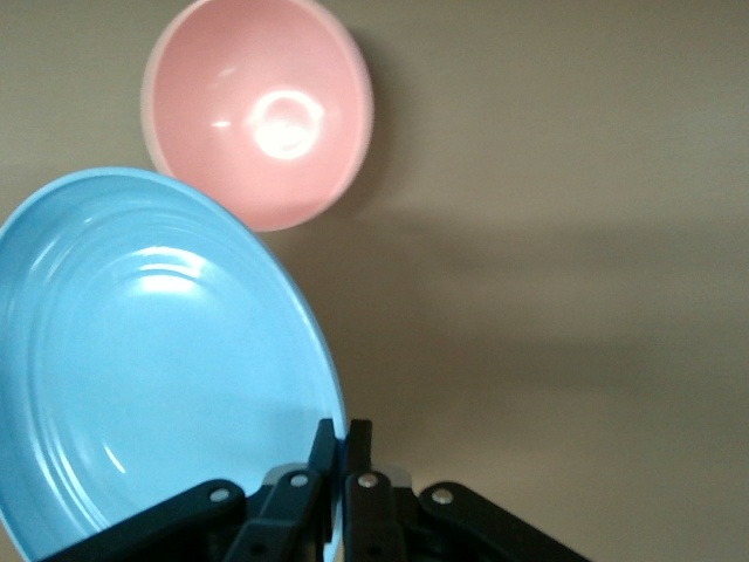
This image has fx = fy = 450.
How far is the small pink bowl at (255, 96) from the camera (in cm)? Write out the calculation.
True size ≈ 13.8 cm
Edge pixels: (142, 115), (371, 115)
Size in the image = 371 − 142 = 229 px
Depth = focal length × true size / size in the image = 450 × 13.8 / 229 = 27.1 cm
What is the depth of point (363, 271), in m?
0.323
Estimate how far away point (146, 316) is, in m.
0.193
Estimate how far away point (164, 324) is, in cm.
19.1
